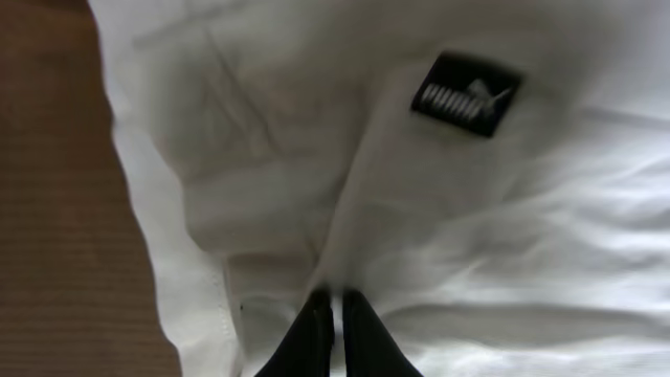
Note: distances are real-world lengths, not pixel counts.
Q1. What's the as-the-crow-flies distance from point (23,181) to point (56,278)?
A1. 3.0 centimetres

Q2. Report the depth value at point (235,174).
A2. 9.6 centimetres

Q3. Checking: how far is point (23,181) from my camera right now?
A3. 9.0 centimetres

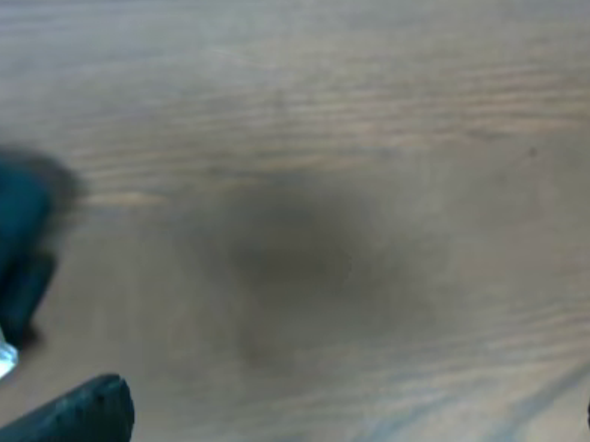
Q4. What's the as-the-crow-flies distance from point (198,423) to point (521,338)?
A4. 21.7 centimetres

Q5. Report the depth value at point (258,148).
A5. 39.4 centimetres

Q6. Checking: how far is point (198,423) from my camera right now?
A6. 31.2 centimetres

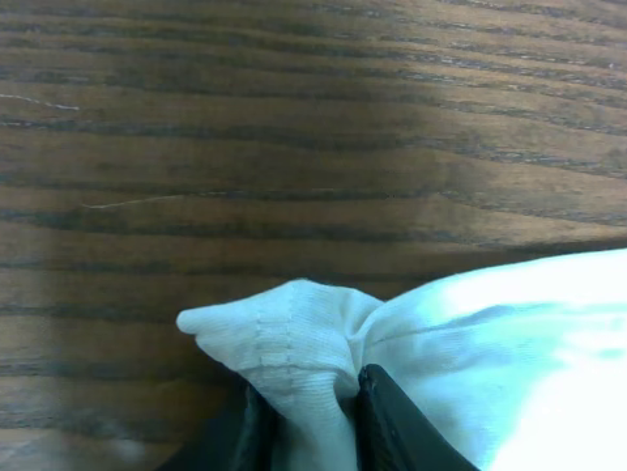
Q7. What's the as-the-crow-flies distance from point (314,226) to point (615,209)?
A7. 8.2 centimetres

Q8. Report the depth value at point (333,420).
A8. 8.2 centimetres

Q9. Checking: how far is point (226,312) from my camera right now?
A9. 9.3 centimetres

